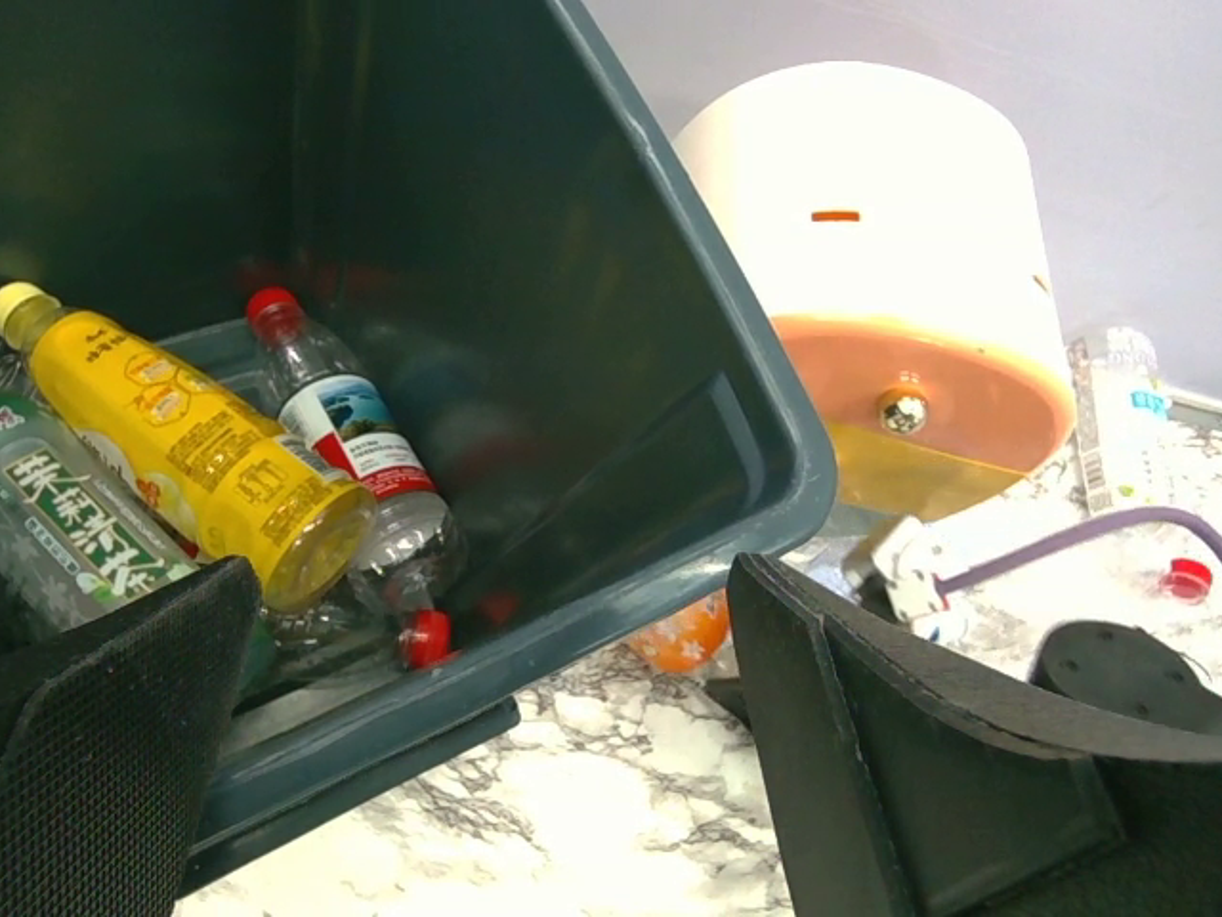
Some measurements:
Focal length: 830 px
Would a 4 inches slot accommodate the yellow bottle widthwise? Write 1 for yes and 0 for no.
1
